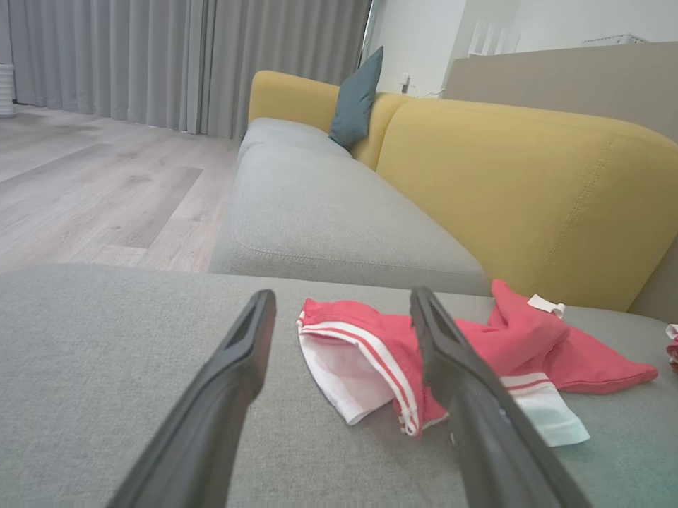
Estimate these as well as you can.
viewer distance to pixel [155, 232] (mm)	1286
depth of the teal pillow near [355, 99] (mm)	1804
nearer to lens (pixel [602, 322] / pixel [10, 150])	pixel [602, 322]
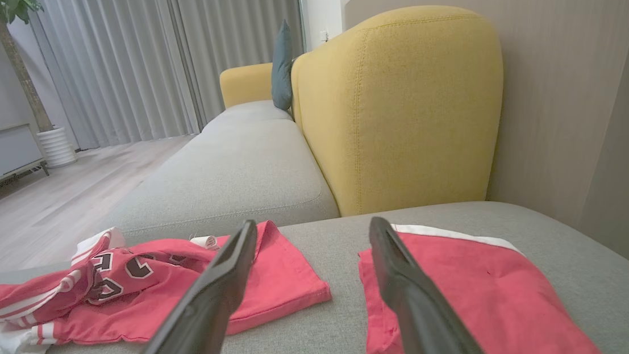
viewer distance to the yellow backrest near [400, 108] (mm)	503
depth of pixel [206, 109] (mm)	3535
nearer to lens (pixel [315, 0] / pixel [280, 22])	pixel [315, 0]
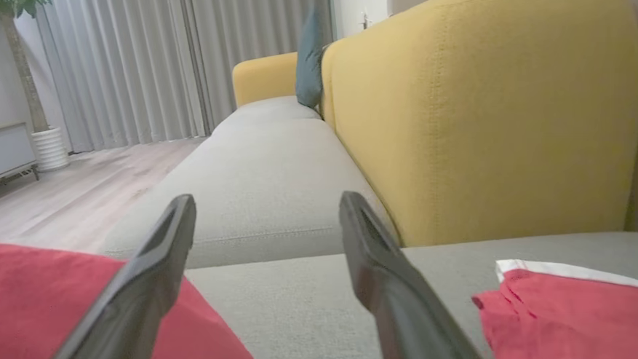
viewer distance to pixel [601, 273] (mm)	278
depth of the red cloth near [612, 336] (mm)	227
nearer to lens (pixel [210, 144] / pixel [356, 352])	pixel [356, 352]
